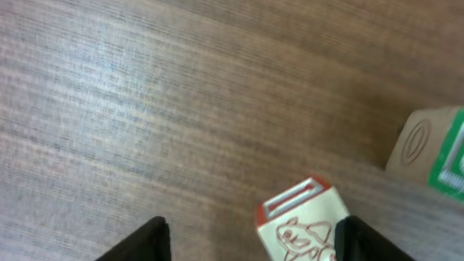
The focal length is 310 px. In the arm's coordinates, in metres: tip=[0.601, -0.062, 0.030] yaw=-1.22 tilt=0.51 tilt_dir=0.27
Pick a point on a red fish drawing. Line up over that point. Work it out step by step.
Red fish drawing: at (301, 238)
Going straight down, the gripper lands at: (253, 218)
Error right in the image ~ 0.016 m
Error up in the image ~ -0.005 m
Image right, in the arm's axes = (cos(yaw), sin(yaw)) = (cos(-1.22), sin(-1.22)) = (0.344, -0.939)
Image up, in the arm's axes = (-sin(yaw), cos(yaw)) = (0.939, 0.344)
Move = error right * image right + error up * image up = 0.016 * (0.344, -0.939) + (-0.005) * (0.939, 0.344) = (0.001, -0.017) m
New position = tip + move = (0.601, -0.062) + (0.001, -0.017) = (0.602, -0.079) m
Length of the move = sqrt(0.001**2 + (-0.017)**2) = 0.017 m
Already lined up (within 0.02 m)? 0.017 < 0.02, so yes
